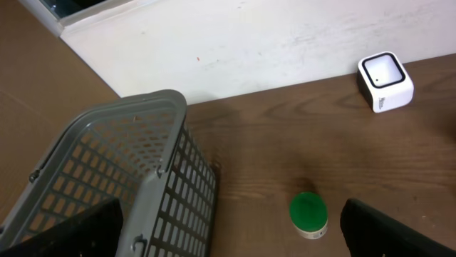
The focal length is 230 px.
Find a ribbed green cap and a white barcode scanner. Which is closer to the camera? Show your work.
Ribbed green cap: at (308, 207), depth ≈ 41.4 cm
White barcode scanner: at (385, 84), depth ≈ 52.8 cm
Depths: 41.4 < 52.8
Closer: ribbed green cap
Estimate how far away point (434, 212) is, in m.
0.415
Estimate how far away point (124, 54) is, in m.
0.690
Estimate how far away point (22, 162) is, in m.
0.516
